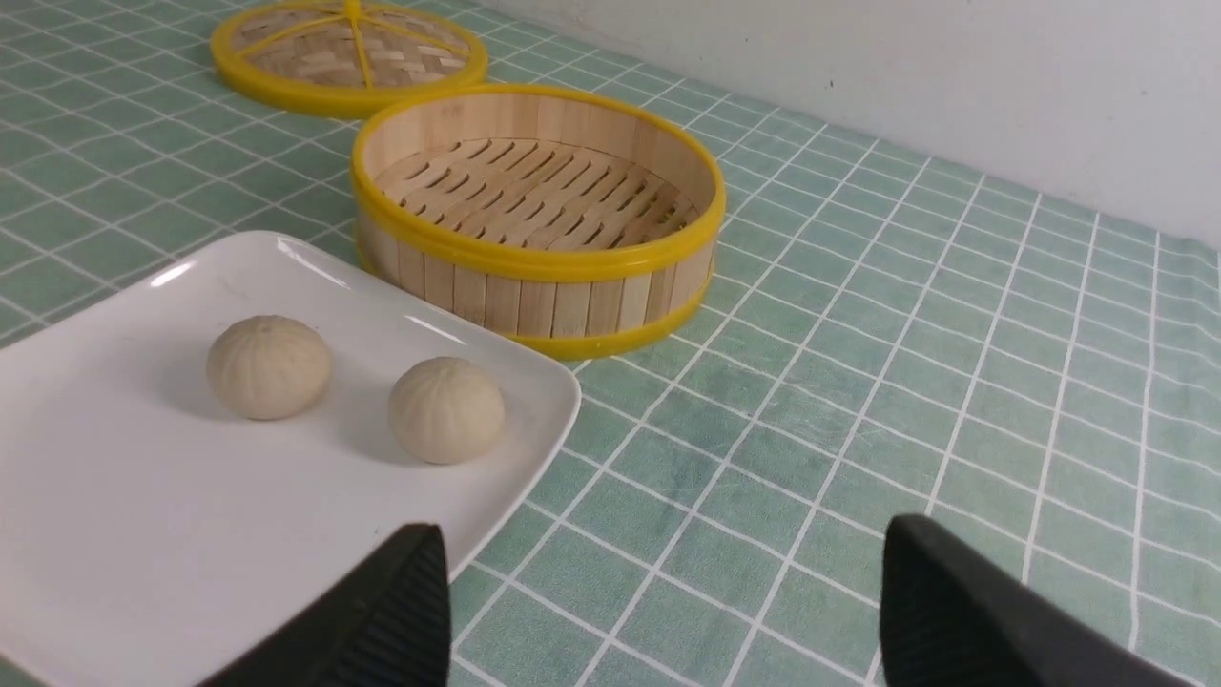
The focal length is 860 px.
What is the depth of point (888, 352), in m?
0.535
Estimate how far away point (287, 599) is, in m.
0.340
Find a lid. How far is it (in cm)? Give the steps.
Pixel: (324, 58)
Edge pixels: (214, 59), (486, 59)
Apparent size = 486 - 214 = 272 px
Actual size ≈ 22.2 cm
Distance from the camera = focal length · actual size / apparent size = 860 · 22.2 / 272 = 70.2 cm
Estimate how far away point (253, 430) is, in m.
0.407
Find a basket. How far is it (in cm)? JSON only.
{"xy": [540, 194], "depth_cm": 57.8}
